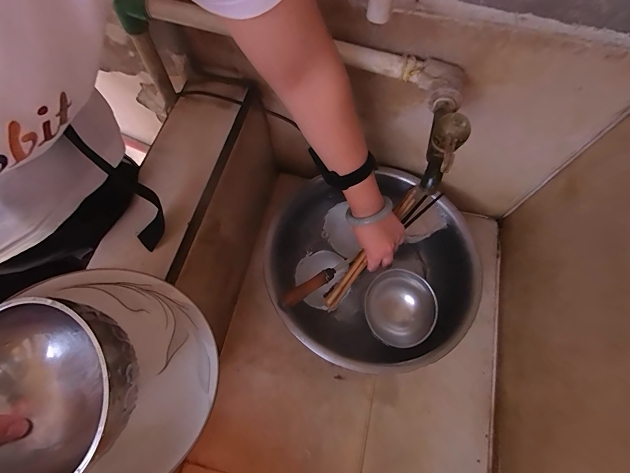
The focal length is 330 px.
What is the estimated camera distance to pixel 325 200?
2.243ft

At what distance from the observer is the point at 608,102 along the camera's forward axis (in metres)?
0.421

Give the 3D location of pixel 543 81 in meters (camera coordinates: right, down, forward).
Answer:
(0.285, -0.194, 0.416)

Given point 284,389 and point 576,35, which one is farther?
point 284,389

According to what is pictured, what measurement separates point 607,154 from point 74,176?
2.138 ft

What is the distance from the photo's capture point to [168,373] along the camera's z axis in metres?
0.341

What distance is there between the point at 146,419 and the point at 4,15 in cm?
31.8

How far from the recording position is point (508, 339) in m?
0.545

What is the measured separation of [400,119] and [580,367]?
1.339 ft

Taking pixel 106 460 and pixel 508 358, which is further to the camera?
pixel 508 358

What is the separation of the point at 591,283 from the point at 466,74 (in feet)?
0.992

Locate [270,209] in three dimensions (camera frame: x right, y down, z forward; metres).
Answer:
(-0.088, -0.055, 0.665)

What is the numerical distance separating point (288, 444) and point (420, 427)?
0.722ft

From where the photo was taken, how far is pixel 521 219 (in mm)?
609

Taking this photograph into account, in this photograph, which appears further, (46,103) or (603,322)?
(603,322)

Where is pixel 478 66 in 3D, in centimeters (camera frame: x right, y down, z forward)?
(19.7, -20.5, 40.2)

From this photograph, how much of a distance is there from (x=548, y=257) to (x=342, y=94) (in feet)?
1.320

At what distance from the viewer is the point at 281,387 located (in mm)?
583

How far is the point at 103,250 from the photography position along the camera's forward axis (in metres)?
0.403

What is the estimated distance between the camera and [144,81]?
0.601 metres

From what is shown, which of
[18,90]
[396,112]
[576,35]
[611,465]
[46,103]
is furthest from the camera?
[396,112]

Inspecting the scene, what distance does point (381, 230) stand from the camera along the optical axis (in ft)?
1.689

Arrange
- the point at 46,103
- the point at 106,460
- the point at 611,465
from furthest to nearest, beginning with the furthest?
the point at 611,465 → the point at 106,460 → the point at 46,103
